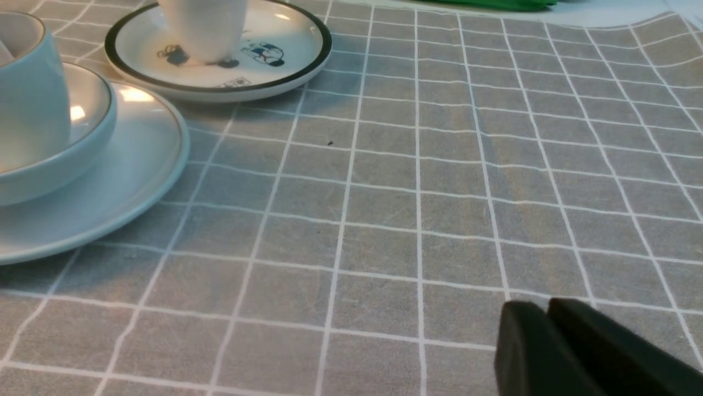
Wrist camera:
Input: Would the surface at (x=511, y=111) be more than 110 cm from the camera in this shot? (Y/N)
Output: N
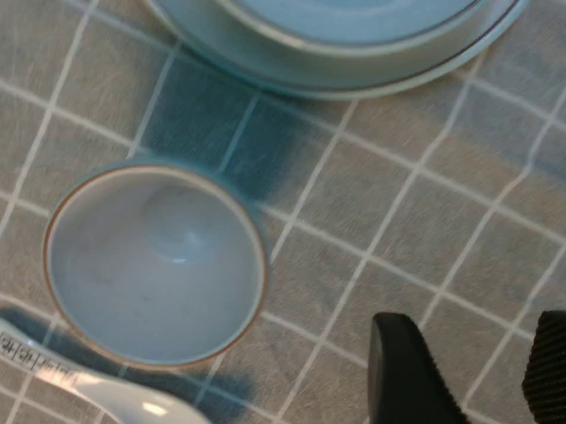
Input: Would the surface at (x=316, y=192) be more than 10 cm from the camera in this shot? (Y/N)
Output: Y
